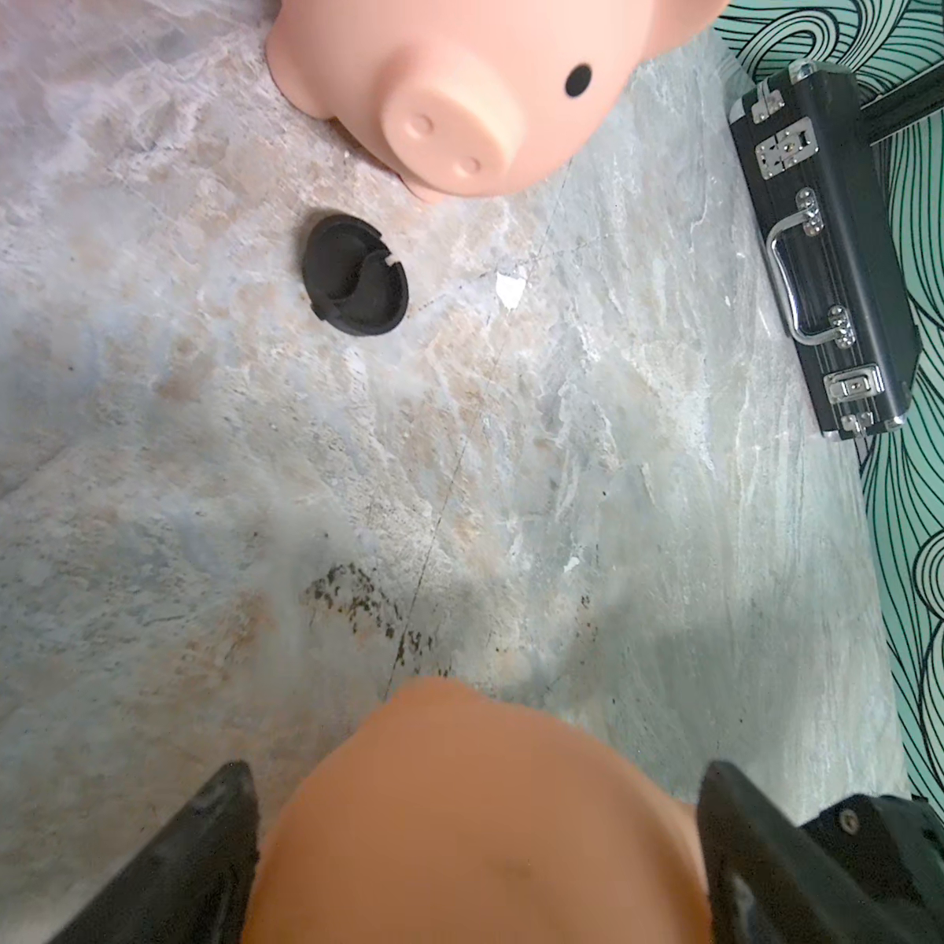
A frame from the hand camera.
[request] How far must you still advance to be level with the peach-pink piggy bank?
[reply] 3.6 inches
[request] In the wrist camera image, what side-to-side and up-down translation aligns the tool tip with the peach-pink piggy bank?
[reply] Right: 0.0 inches, up: 4.3 inches
